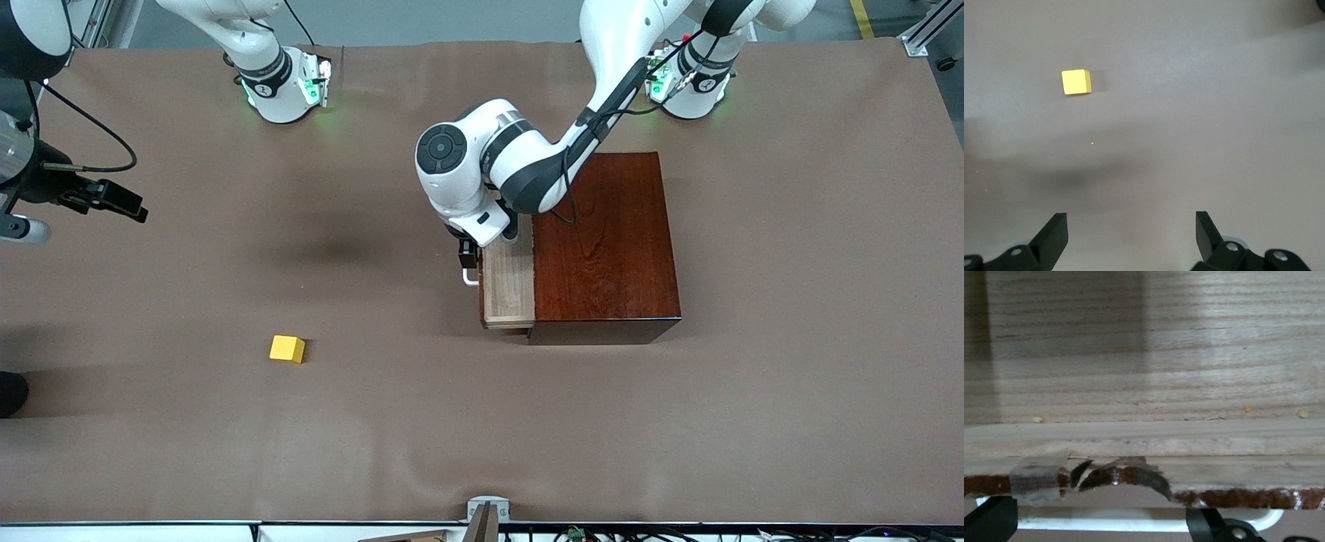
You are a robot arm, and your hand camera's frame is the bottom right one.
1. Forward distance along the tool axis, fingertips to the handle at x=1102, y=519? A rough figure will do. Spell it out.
Two centimetres
